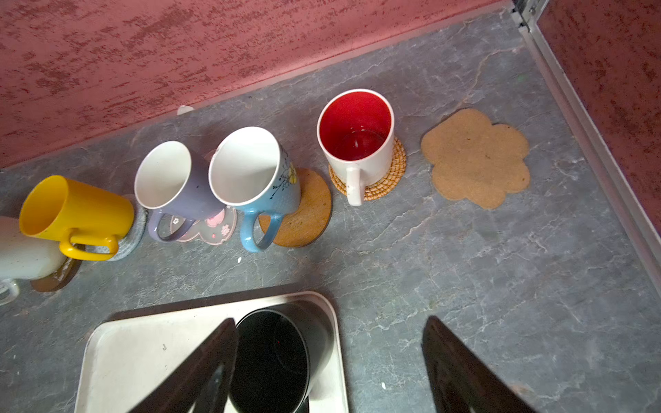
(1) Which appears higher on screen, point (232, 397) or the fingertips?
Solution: the fingertips
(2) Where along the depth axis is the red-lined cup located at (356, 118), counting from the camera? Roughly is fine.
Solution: 12 inches
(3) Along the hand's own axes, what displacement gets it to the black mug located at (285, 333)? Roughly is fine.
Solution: 2 inches left, 7 inches down and 5 inches forward
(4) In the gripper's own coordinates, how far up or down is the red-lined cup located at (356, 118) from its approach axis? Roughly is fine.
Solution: 2 inches up
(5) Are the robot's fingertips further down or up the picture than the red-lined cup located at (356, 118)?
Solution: down
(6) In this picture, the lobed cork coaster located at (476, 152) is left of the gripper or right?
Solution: right
